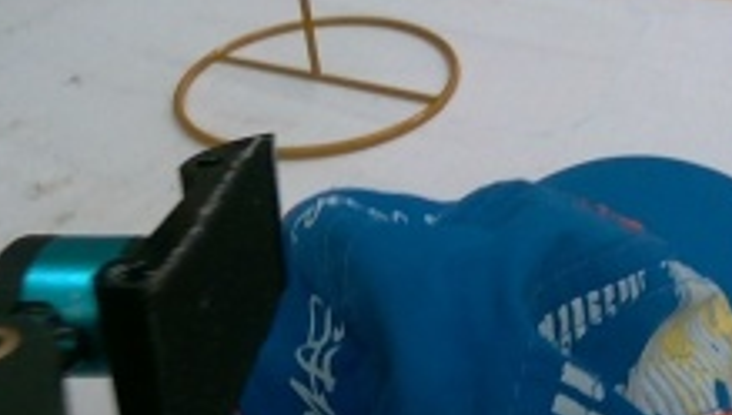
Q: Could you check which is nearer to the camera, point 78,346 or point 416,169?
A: point 78,346
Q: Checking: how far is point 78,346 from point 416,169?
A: 10.5 in
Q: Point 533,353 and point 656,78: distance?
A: 12.6 in
